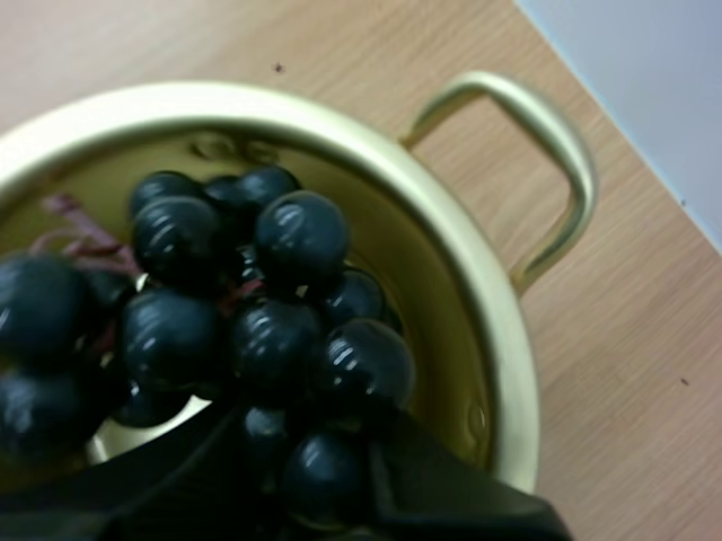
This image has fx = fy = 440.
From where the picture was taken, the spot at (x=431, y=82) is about 7.9 in away.
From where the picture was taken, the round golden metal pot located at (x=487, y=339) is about 4.1 in away.
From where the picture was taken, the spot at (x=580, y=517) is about 6.8 in away.
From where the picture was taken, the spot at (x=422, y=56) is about 8.0 in away.
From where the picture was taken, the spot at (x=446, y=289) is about 4.4 in away.
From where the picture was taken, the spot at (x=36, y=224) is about 4.3 in away.
